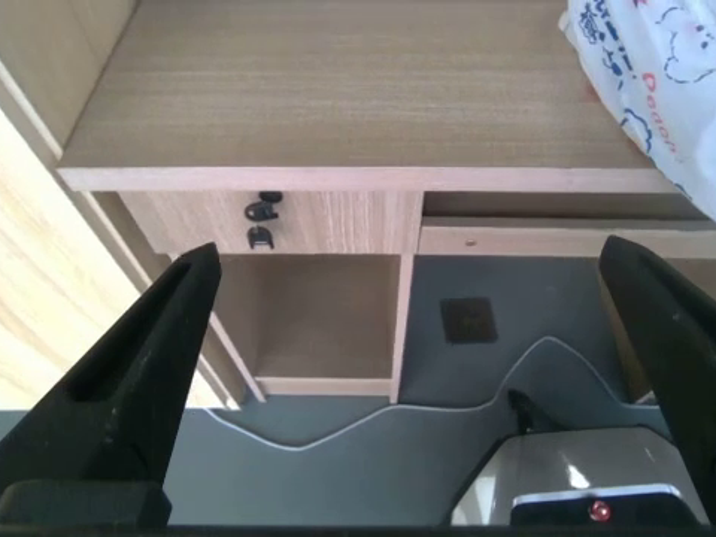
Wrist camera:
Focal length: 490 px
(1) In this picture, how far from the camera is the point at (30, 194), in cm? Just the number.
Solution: 48.4
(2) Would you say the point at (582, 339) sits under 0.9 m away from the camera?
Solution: No.
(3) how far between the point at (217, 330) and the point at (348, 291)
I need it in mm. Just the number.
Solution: 365
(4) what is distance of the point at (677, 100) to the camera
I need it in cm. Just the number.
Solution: 36.9
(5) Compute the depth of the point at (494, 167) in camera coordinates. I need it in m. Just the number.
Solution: 0.446
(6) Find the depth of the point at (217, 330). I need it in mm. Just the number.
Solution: 791
